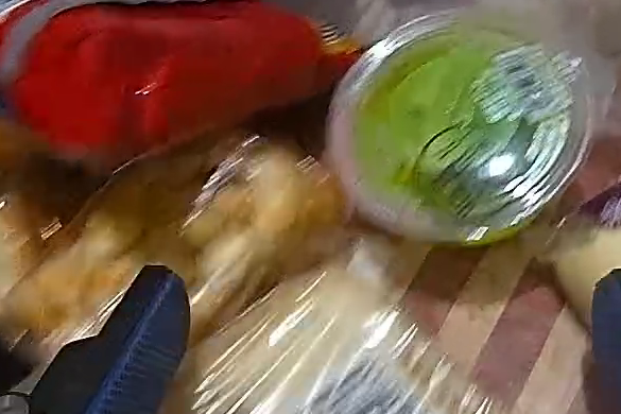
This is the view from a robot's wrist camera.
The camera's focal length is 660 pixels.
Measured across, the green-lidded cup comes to 6 cm.
